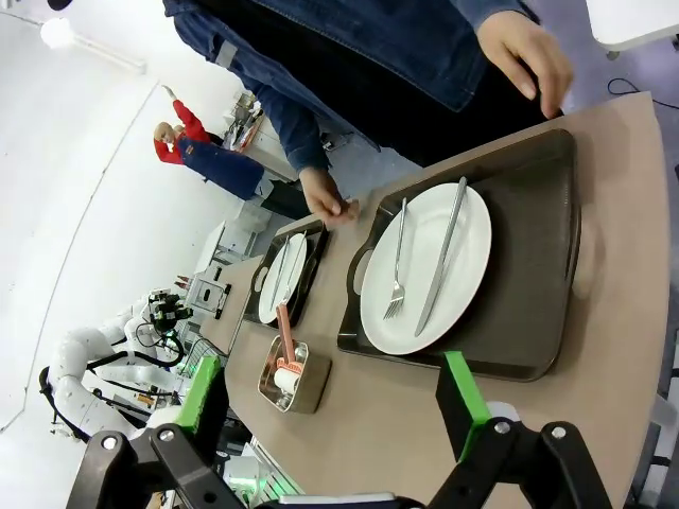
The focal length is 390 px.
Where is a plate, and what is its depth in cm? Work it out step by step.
Location: (291, 270)
Opposite edges: (261, 320), (304, 234)
Size in the image = sqrt((304 - 261)^2 + (320 - 234)^2) = 96 px
Actual size: about 26.0 cm
Distance = focal length * actual size / size in the image = 390 * 26.0 / 96 = 105.6 cm
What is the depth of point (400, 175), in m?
2.670
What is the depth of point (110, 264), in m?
4.418
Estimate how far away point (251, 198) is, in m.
3.117
